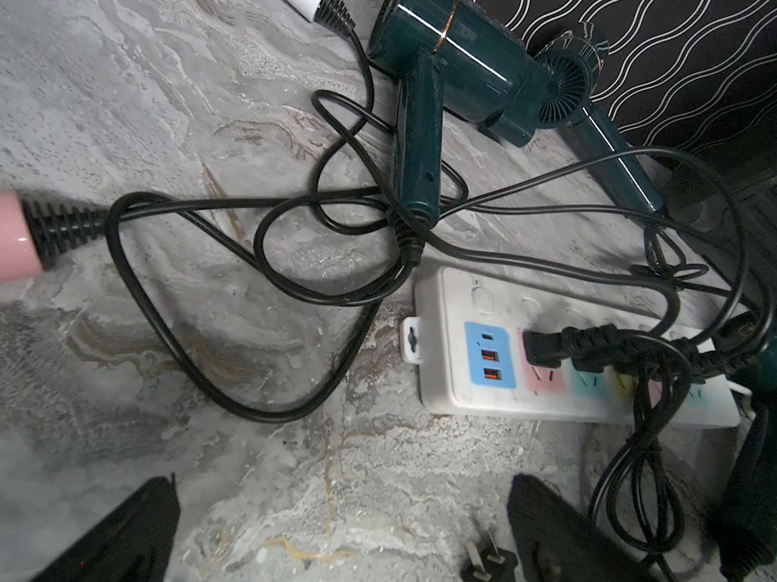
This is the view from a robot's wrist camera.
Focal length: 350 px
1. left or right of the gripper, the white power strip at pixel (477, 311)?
Right, that's it.
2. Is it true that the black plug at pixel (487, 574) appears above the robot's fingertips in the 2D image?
No.
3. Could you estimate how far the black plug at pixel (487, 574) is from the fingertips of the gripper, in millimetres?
The black plug at pixel (487, 574) is 137mm away.
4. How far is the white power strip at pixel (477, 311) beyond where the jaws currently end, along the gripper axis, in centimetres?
12.3cm ahead.
